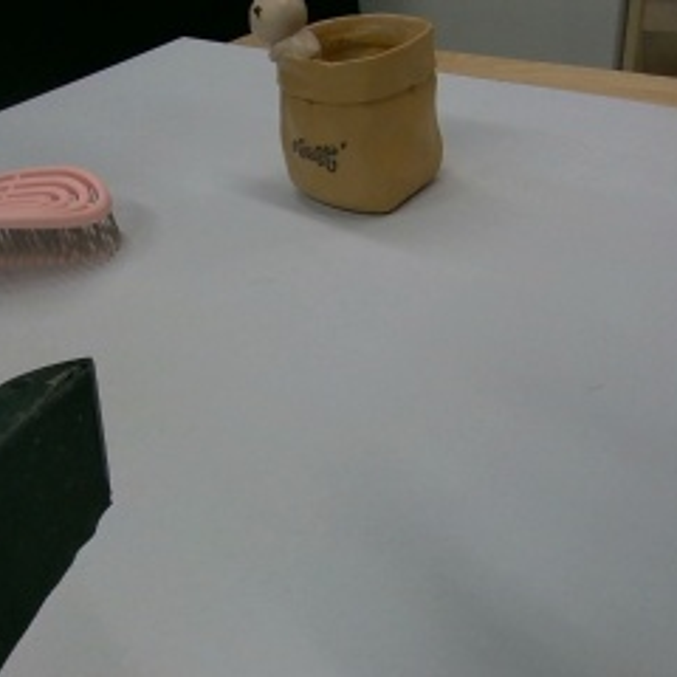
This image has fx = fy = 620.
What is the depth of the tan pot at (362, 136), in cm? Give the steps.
Real span ≈ 7.4 cm
Opposite edges: (284, 119), (436, 108)
Apparent span = √((436 - 284)² + (119 - 108)²) = 152 px
Distance from the camera = focal length × real span / apparent span = 620 × 7.4 / 152 = 30.2 cm
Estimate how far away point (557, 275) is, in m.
0.253
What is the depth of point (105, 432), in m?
0.224
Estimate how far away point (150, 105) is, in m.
0.507
